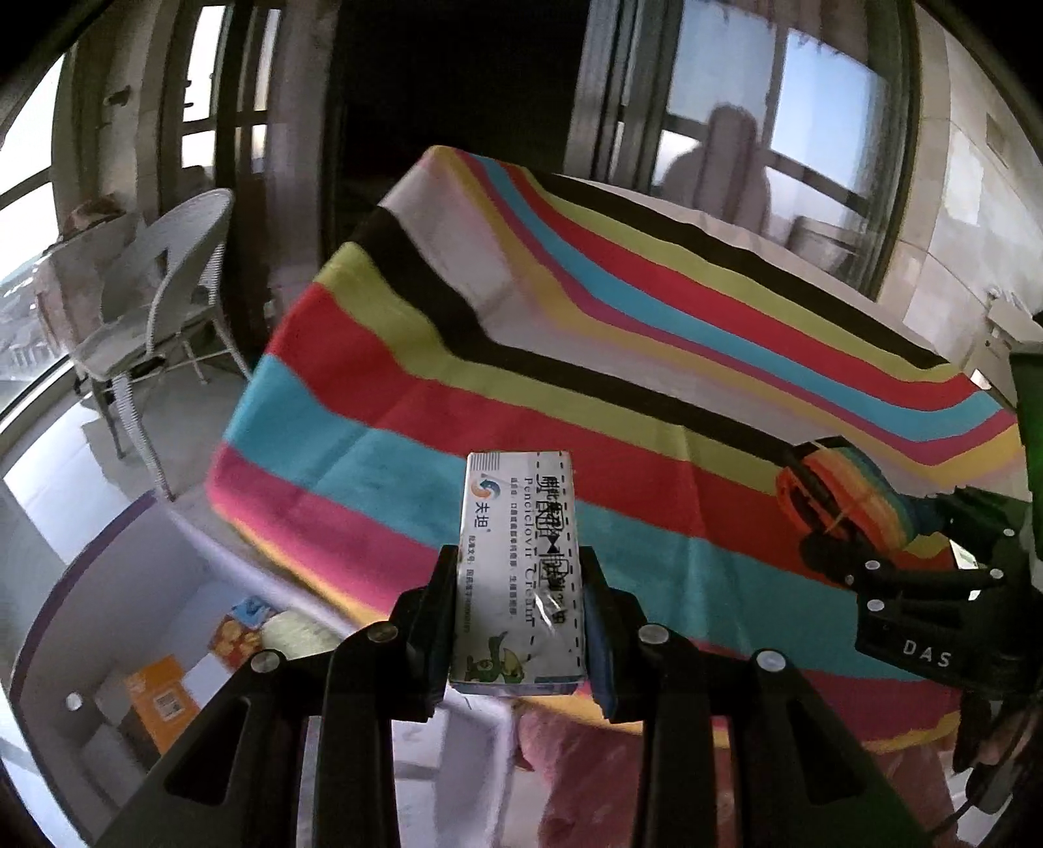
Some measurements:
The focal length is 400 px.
Query: Imagine the robot picked up the white carton at (519, 590) and placed it at the striped cloth at (505, 307). Would it have moved the object closer to the camera or farther from the camera?
Result: farther
Query: If someone slid the striped cloth at (505, 307) over to the white carton at (519, 590), would it travel up or down in the frame?
Result: down
Query: Quick one: the white carton at (519, 590) wider than 10 mm?
Result: yes
